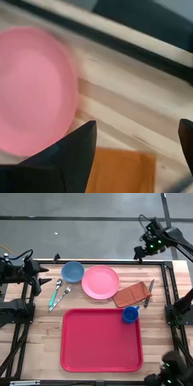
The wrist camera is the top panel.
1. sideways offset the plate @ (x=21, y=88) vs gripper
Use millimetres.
Centering the tool tip on the plate @ (x=21, y=88) calls for a sideways translation of 212 mm left.
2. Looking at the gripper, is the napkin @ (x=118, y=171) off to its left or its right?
In the photo, the napkin @ (x=118, y=171) is found to the left of the gripper.
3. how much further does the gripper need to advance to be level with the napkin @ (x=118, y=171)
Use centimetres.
The approach depth from the fingertips to the napkin @ (x=118, y=171) is about 13.7 cm.
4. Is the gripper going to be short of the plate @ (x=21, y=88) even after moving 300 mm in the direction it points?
No
